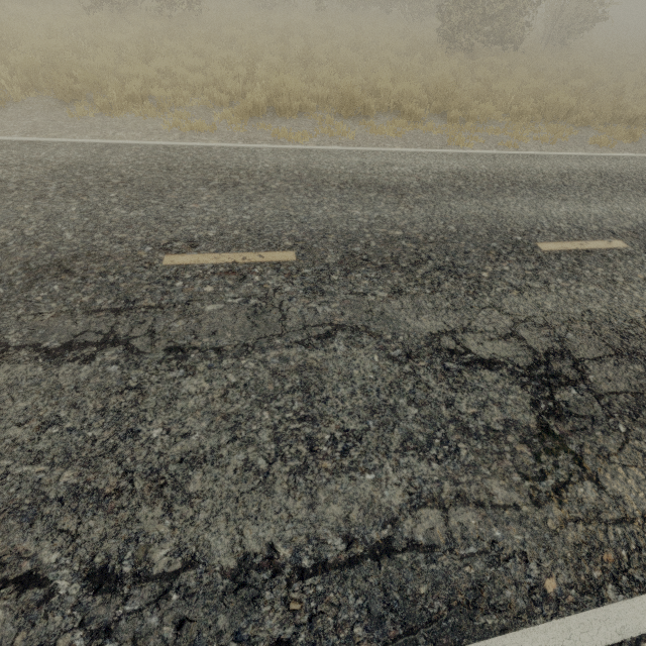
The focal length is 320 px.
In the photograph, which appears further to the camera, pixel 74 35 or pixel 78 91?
pixel 74 35

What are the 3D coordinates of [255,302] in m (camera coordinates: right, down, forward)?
(-0.70, -0.22, 3.39)

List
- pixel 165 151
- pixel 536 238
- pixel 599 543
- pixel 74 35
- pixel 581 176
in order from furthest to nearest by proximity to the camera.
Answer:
pixel 74 35, pixel 581 176, pixel 165 151, pixel 536 238, pixel 599 543

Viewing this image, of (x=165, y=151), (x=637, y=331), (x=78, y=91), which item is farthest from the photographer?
(x=78, y=91)

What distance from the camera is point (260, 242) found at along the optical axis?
405 centimetres

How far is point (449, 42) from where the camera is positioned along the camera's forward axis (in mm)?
14844

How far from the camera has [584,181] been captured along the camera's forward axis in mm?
6422

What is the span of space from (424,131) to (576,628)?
9087 mm

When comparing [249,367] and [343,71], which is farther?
[343,71]

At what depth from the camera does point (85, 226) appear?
3949 millimetres

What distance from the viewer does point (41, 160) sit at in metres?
5.00

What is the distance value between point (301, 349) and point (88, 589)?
6.90 feet

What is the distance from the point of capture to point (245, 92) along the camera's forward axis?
28.9ft

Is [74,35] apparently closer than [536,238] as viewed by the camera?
No

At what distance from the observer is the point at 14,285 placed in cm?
323

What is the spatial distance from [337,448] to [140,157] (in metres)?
5.67

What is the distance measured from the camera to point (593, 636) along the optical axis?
199 cm

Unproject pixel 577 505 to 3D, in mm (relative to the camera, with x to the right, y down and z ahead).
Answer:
(1930, 1379, 2445)

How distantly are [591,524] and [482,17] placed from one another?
1974cm

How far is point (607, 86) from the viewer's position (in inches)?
535

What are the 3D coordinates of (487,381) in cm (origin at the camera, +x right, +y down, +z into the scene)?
(155, 55, 305)

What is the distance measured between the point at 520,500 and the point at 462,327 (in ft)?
5.37

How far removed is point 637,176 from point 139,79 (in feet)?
36.9
